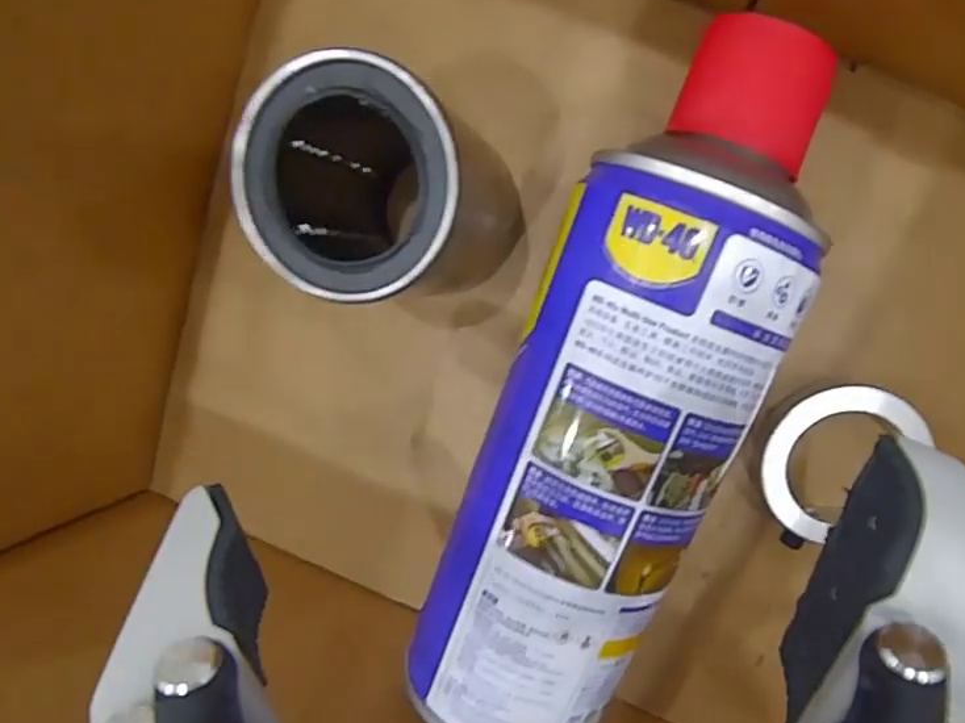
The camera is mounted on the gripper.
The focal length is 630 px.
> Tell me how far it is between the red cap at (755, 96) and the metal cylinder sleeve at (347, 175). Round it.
4 inches.
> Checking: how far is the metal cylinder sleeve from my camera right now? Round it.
6 inches.
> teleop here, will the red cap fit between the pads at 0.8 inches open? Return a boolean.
False
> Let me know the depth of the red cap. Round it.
5 inches.
